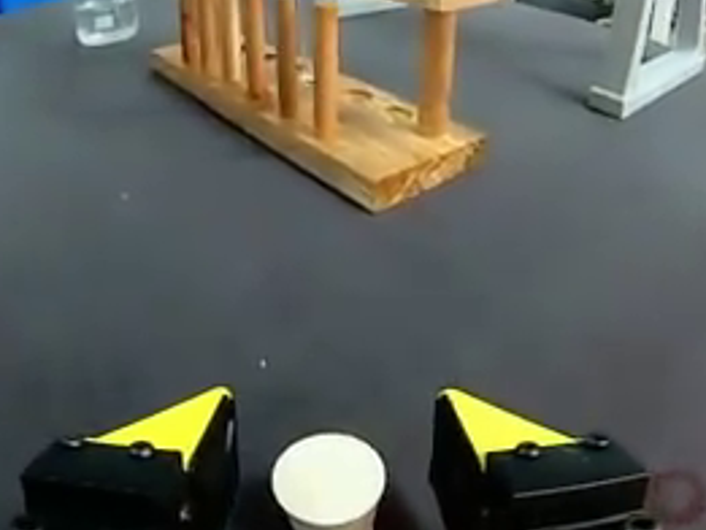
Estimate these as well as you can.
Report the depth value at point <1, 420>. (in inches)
5.3 in
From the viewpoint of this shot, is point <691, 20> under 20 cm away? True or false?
False
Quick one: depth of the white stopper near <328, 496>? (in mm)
99 mm
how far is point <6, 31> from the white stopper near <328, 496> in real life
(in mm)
648 mm
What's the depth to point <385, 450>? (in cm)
13.7 cm
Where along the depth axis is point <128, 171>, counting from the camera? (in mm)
251 mm
